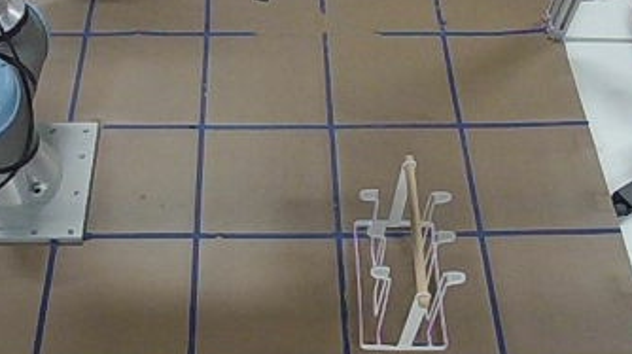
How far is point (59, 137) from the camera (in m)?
1.270
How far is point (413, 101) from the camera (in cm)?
132.3
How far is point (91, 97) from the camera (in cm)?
133.5
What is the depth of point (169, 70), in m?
1.367
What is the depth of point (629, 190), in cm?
128.0
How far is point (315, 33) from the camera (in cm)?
141.4
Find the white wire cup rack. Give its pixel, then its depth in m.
(400, 283), 1.126 m
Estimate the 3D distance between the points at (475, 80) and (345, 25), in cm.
29.0
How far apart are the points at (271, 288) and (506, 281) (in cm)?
38.1
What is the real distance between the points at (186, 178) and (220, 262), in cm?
18.5
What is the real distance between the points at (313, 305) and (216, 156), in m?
0.344
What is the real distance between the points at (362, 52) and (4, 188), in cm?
73.5
